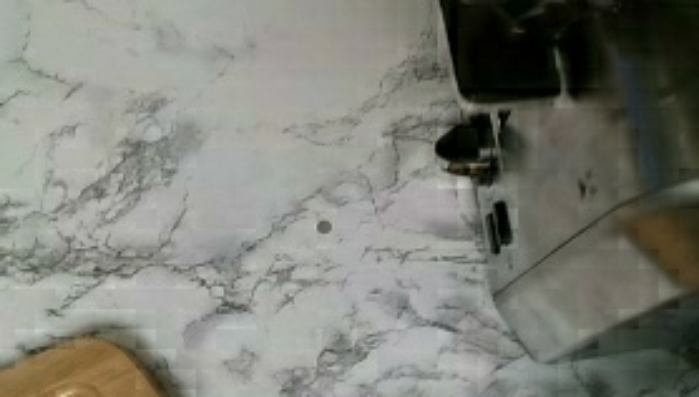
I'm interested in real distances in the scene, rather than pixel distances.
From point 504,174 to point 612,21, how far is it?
94 millimetres

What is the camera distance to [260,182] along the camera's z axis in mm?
341

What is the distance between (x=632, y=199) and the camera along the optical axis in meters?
0.17

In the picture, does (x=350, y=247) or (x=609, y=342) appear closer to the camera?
(x=609, y=342)

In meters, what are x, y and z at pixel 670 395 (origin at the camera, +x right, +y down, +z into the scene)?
(0.133, 0.082, 0.320)

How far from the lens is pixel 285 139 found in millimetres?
346

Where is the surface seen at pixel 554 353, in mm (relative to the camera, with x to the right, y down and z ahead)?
(72, 54, 272)

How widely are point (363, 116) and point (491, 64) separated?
16.4cm

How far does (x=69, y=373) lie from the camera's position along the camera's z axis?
0.30 m

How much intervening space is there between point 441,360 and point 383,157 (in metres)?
0.09

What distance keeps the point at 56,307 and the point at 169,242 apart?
0.05m

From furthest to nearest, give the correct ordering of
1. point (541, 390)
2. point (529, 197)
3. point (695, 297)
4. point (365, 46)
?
point (365, 46)
point (541, 390)
point (529, 197)
point (695, 297)

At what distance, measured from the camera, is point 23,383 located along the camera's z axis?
0.30 metres

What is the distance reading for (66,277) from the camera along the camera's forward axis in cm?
32.9

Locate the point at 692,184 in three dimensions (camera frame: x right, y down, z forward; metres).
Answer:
(0.074, -0.003, 0.163)

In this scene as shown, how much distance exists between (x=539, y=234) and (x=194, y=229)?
0.16m

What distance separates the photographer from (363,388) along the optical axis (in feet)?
1.05

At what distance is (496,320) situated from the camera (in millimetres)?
327

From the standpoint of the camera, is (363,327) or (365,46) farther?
(365,46)

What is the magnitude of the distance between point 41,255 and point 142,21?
113 mm

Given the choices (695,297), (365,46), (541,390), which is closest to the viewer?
(695,297)

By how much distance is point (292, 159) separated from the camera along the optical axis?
344mm

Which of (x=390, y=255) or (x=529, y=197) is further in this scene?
(x=390, y=255)
